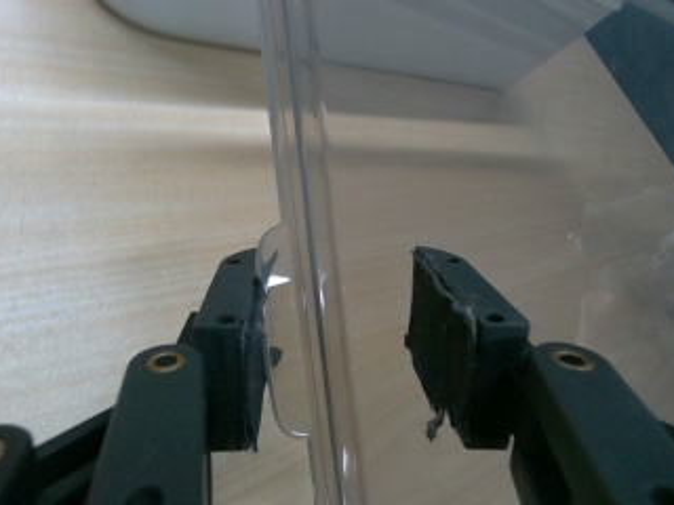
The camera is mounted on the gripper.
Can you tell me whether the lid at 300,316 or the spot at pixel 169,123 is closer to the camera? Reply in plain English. Of the lid at 300,316 and the spot at pixel 169,123, the lower depth value goes to the lid at 300,316.
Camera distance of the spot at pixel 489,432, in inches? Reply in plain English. The distance between the lens and the spot at pixel 489,432 is 3.1 in.
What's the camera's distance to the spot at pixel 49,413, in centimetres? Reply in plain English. Along the camera's viewing axis, the spot at pixel 49,413 is 10.1 cm out.
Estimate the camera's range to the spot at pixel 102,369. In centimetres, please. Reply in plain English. From where the picture was taken, the spot at pixel 102,369 is about 11.1 cm away.
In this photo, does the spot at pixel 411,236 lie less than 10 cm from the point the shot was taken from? No.
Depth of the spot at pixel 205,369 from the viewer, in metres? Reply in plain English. The range from the camera to the spot at pixel 205,369 is 0.069 m.
